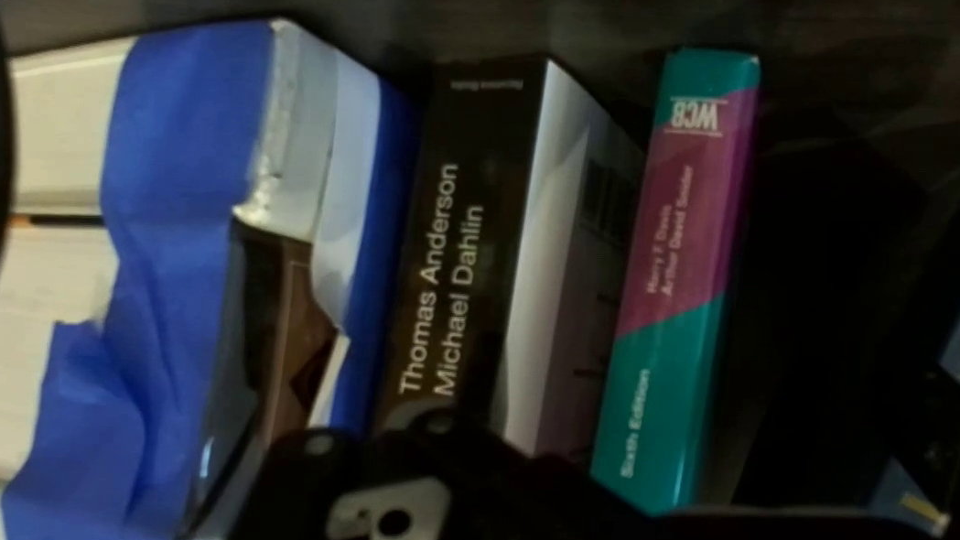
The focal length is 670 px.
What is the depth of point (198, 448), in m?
0.150
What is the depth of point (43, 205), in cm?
19.2
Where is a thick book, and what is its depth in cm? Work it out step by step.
Position in the image: (651, 435)
Edges: (627, 271), (726, 288)
Size in the image = sqrt((726 - 627)**2 + (288 - 271)**2) = 100 px
True size ~ 2.2 cm
Depth = focal length * true size / size in the image = 670 * 2.2 / 100 = 14.7 cm
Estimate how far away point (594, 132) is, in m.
0.193
